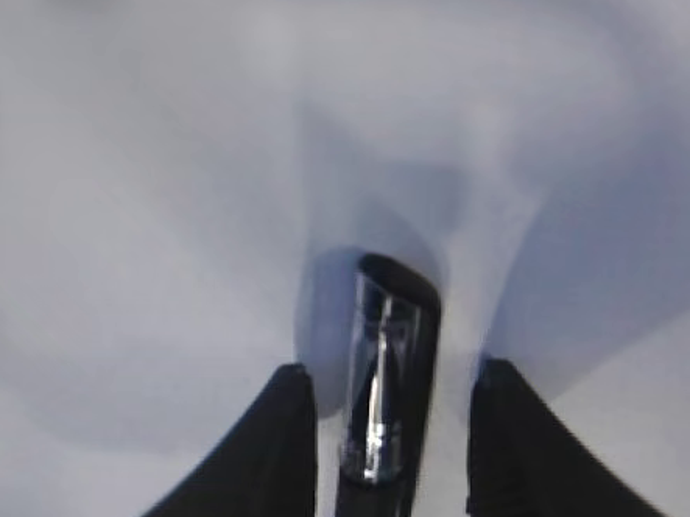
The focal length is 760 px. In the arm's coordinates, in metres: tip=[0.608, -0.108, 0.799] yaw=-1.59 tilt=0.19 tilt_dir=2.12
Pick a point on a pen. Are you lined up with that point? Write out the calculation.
Pen: pixel (379, 427)
Spot straight below the gripper: (386, 384)
Offset right in the image ≈ 0.000 m
Offset up in the image ≈ -0.002 m
Image right, in the arm's axes = (cos(yaw), sin(yaw)) = (cos(-1.59), sin(-1.59)) = (-0.019, -1.000)
Image up, in the arm's axes = (-sin(yaw), cos(yaw)) = (1.000, -0.019)
Move = offset right · image right + offset up · image up = 0.000 · (-0.019, -1.000) + (-0.002) · (1.000, -0.019) = (-0.002, 0.000) m
Goal = tip + move = (0.608, -0.108) + (-0.002, 0.000) = (0.606, -0.108) m
Length of the move = √((-0.002)² + 0.000²) = 0.002 m
Lined up (within 0.02 m)? 0.002 < 0.02, so yes
